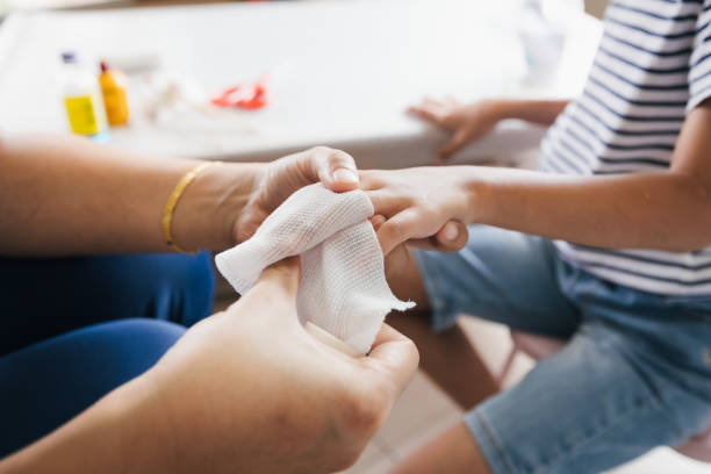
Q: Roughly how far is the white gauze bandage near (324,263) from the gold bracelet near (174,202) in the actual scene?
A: That's roughly 17.9cm.
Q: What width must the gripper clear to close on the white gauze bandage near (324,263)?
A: I'd estimate 8.0cm.
